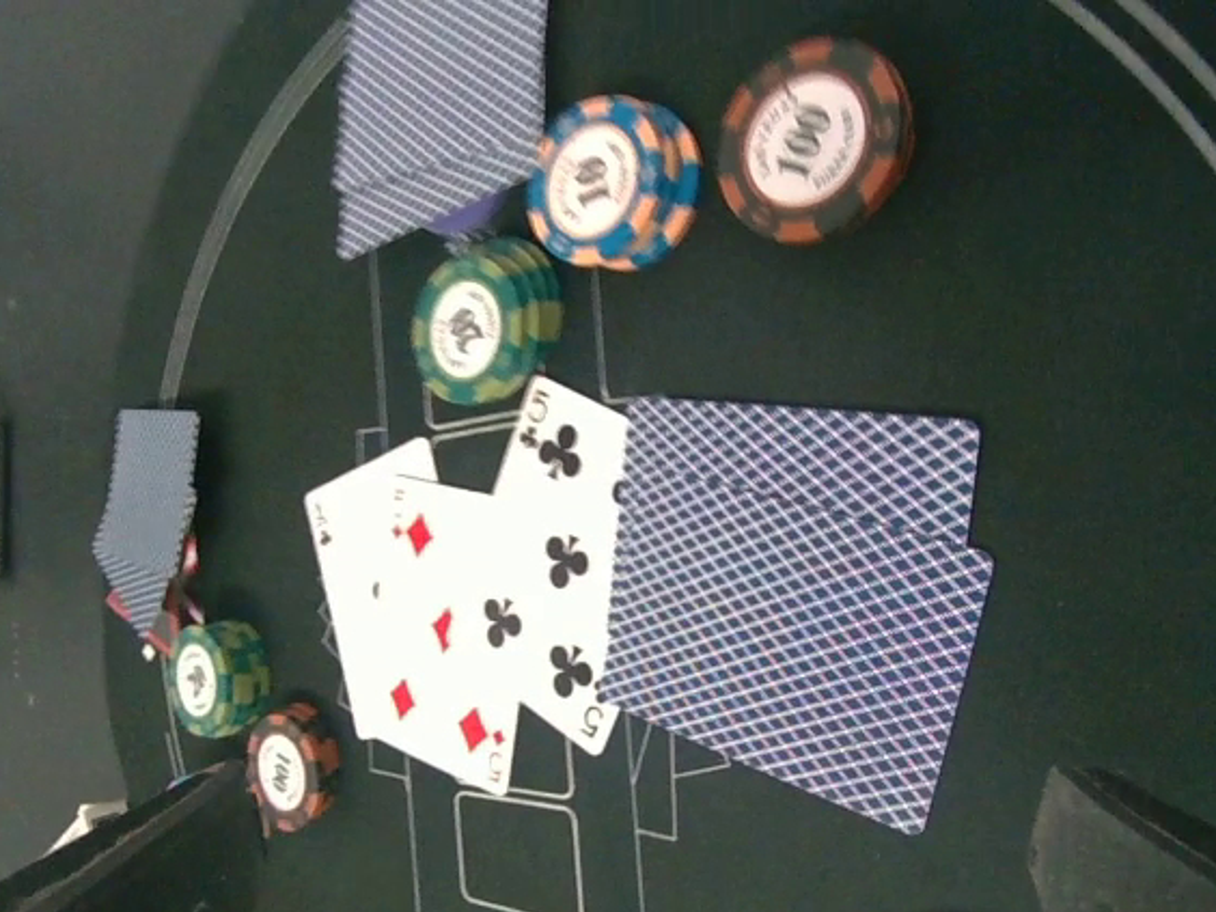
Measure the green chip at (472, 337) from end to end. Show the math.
True size ≈ 4.2 cm
Endpoints: (456, 257), (485, 402)
Size in pixels = √((485 - 456)² + (402 - 257)²) = 148 px
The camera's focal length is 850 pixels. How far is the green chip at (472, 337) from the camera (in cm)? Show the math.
Depth = focal length · true size / size in pixels = 850 · 4.2 / 148 = 24.1 cm
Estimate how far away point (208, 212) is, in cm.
32.3
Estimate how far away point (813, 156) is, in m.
0.171
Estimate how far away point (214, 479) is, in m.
0.323
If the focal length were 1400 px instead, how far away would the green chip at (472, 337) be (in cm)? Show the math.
Depth = focal length · true size / size in pixels = 1400 · 4.2 / 148 = 39.7 cm
